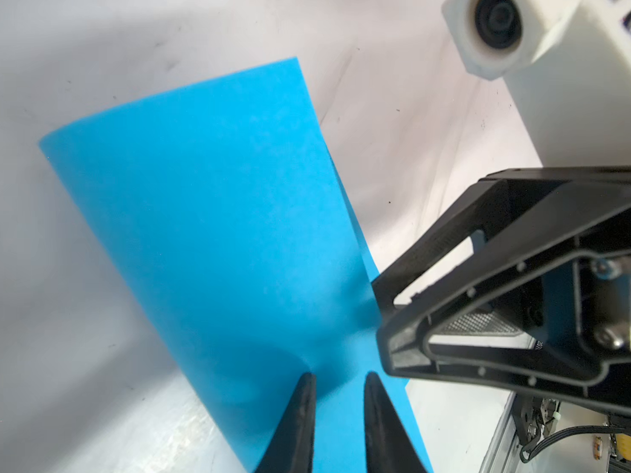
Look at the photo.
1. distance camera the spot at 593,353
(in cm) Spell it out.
Eight centimetres
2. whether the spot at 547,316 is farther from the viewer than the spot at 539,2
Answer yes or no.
Yes
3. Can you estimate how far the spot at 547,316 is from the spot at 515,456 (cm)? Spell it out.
Thirty-three centimetres
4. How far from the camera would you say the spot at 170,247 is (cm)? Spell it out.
Eight centimetres
